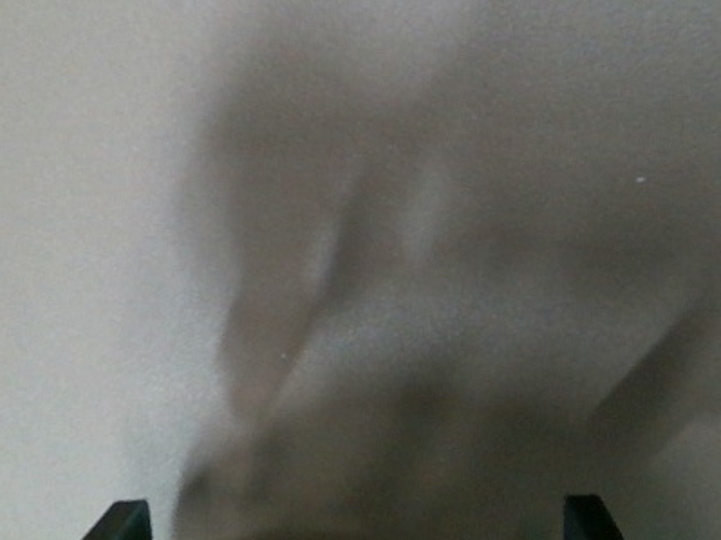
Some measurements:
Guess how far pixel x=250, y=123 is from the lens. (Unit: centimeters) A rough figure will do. The camera is 14 centimeters from pixel x=250, y=123.
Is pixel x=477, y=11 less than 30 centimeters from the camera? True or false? True
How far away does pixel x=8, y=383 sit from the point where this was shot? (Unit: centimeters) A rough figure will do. Depth: 19 centimeters.
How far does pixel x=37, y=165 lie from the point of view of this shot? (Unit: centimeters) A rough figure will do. Maybe 16 centimeters.
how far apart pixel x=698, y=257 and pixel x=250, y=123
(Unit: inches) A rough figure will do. About 4 inches, straight-line.
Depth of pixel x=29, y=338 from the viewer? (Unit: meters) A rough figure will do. Roughly 0.18 meters from the viewpoint.
